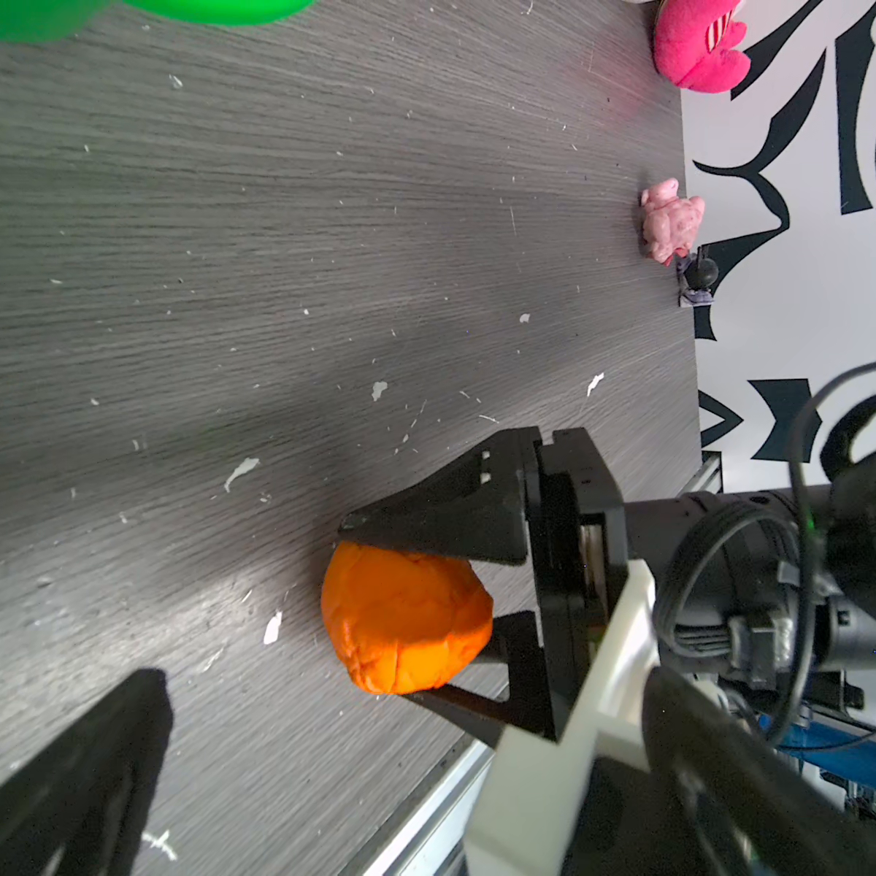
Which direction, left or right, would a camera pan that heads away from the pink toy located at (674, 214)?
Answer: left
Does nudging the pink toy on its left side, as the camera sees it, move it farther or closer, relative to the peeled-free orange located at (406, 606)?
Answer: farther
With fake shallow focus locked on the nearest part of the scene, which of the peeled-free orange located at (406, 606) or the pink toy would look softer?
Answer: the pink toy
